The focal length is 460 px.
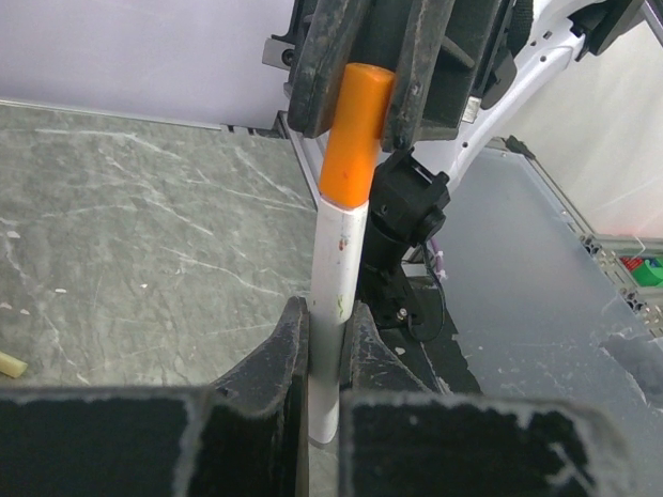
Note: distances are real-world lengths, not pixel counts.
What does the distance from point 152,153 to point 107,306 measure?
0.731 feet

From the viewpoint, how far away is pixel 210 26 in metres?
0.590

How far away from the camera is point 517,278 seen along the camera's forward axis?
66.0cm

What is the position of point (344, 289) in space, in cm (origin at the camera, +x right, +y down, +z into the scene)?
(0.4, 1.0, 11.6)

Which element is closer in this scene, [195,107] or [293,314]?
[293,314]

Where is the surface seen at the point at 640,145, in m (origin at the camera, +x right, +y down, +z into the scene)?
(1.048, -0.349, 1.507)

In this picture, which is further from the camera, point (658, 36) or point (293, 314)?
point (658, 36)

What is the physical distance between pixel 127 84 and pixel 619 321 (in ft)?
2.564

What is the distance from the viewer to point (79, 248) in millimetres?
445

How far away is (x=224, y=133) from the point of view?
0.640m

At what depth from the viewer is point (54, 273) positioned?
1.376 ft

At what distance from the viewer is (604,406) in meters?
0.548

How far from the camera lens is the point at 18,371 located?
351 mm

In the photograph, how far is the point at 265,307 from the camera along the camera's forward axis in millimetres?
474

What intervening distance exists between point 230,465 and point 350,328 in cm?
7.0

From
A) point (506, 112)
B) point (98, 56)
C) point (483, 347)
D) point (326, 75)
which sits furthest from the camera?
point (98, 56)

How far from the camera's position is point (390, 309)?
518 millimetres

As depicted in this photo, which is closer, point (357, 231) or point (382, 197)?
point (357, 231)

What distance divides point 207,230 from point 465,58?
1.357ft

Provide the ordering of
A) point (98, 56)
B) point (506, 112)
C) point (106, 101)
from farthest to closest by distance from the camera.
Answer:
point (106, 101), point (98, 56), point (506, 112)

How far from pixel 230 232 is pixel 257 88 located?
0.862 feet

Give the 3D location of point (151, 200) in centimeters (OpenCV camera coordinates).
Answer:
(-19.6, -5.3, 51.5)

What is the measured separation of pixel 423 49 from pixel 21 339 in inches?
15.75
